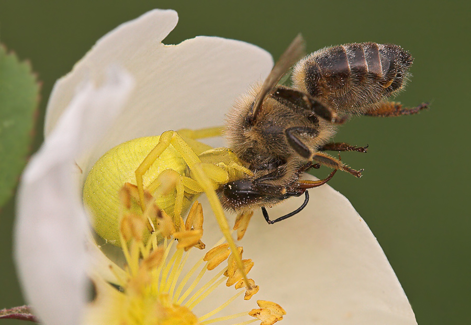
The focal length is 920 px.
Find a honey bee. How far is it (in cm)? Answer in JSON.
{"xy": [307, 118], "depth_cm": 5.2}
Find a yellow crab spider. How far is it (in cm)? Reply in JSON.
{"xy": [185, 168], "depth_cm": 5.4}
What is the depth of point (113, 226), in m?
0.052
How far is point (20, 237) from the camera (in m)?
0.041
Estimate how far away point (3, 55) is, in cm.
5.0
